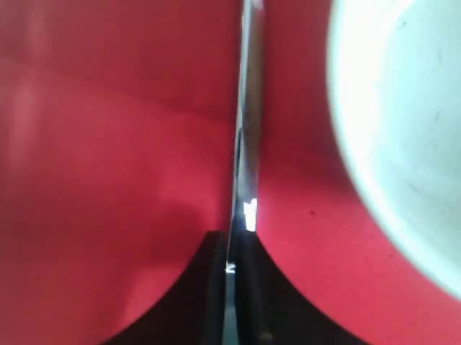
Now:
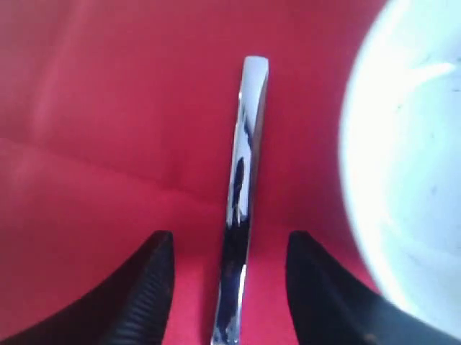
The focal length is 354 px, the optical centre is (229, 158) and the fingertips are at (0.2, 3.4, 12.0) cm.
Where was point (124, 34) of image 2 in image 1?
out of view
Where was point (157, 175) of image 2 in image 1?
[165, 97]
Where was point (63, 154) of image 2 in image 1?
[63, 74]
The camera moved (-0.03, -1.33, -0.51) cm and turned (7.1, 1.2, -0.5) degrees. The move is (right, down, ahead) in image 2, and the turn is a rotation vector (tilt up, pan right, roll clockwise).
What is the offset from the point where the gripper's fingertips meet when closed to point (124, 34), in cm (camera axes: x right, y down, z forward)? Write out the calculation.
Same point in image 1: out of view, so can't triangulate
Estimated depth: about 14.0 cm
Right of the camera = (x - centre x) * depth / focal length = (124 - 229) * 14.0 / 354 = -4.2 cm
Down from the camera = (y - centre y) * depth / focal length = (34 - 158) * 14.0 / 354 = -4.9 cm
Offset = (right, down, depth) - fingertips = (-4.2, -4.9, 14.0) - (0.2, 3.4, 12.0) = (-4.4, -8.3, 2.0) cm
Between the fingers? no
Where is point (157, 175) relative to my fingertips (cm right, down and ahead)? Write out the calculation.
Same point in image 1: (165, 97)
Lens distortion: small
Without the rotation = (165, 97) rotated by (-7.1, -1.2, 0.5) degrees = (159, 141)
Shift in y = 141 - 175 = -34 px
Pixels from centre = 141 - 158 = -17 px
Depth = (focal length * move down - pixels from centre * move ahead) / shift = (354 * (-1.33) - (-17) * (-0.51)) / (-34) = (-470.82 - 8.67) / (-34) = -479.49 / (-34) = 14.1 cm
Right of the camera = (x - centre x) * depth / focal length = (157 - 229) * 14.1 / 354 = -2.9 cm
Down from the camera = (y - centre y) * depth / focal length = (175 - 158) * 14.1 / 354 = 0.7 cm
Offset = (right, down, depth) - fingertips = (-2.9, 0.7, 14.1) - (0.2, 3.4, 12.0) = (-3.1, -2.7, 2.1) cm
Between the fingers? no
